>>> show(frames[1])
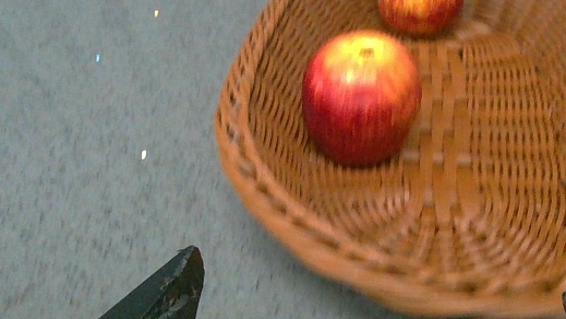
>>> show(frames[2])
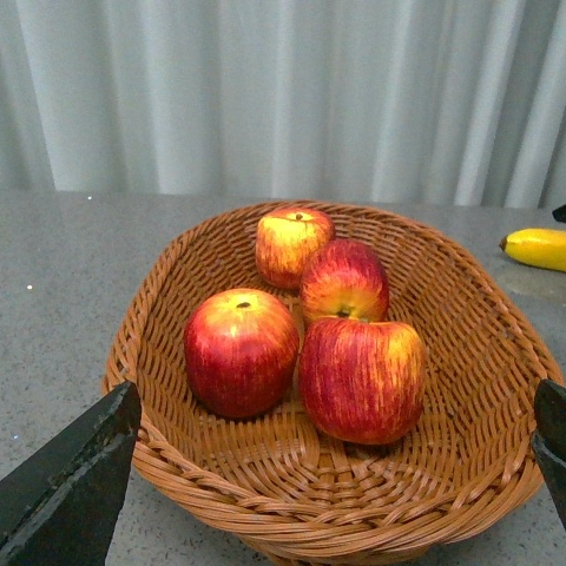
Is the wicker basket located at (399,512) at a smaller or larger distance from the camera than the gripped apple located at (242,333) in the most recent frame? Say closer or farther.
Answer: Closer.
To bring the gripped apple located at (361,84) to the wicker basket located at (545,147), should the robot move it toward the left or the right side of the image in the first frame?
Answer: Right.
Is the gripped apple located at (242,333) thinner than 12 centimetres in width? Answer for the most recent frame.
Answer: Yes.
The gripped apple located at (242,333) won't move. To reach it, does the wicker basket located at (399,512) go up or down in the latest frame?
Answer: Up.
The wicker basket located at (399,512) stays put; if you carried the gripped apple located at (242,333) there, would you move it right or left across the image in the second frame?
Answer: Right.
